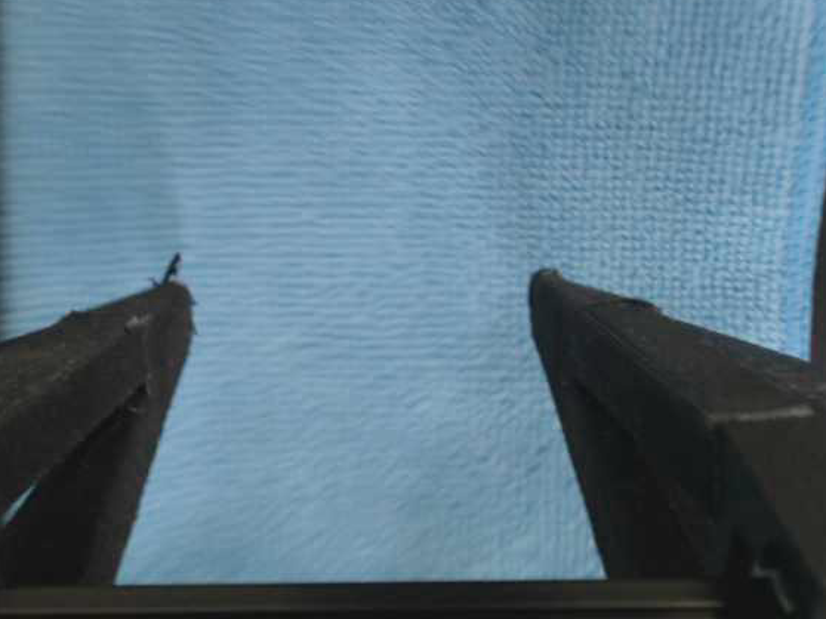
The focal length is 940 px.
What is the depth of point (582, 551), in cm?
19.2
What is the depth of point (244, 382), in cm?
18.9
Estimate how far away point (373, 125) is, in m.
0.182
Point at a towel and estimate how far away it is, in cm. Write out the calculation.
Location: (369, 131)
Edge pixels: (0, 245), (814, 245)
Apparent span = 814 − 0 = 814 px
Actual span ≈ 16.0 cm
Depth = focal length × actual span ÷ apparent span = 940 × 16.0 ÷ 814 = 18.5 cm
